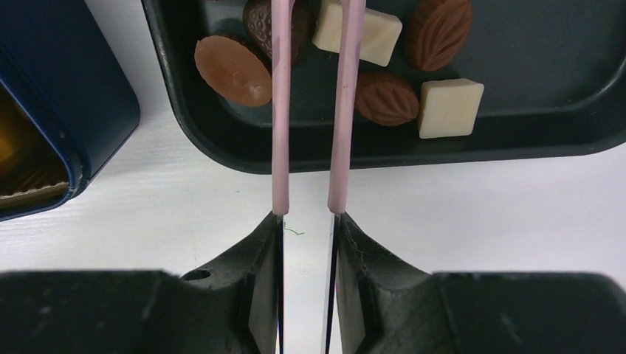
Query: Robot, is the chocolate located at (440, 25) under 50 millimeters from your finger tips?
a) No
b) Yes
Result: a)
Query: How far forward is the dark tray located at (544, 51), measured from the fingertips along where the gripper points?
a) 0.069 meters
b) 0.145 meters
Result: a)
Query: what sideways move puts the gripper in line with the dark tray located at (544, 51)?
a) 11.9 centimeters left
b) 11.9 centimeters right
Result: b)
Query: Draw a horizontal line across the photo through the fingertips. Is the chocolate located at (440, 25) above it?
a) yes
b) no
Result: a)
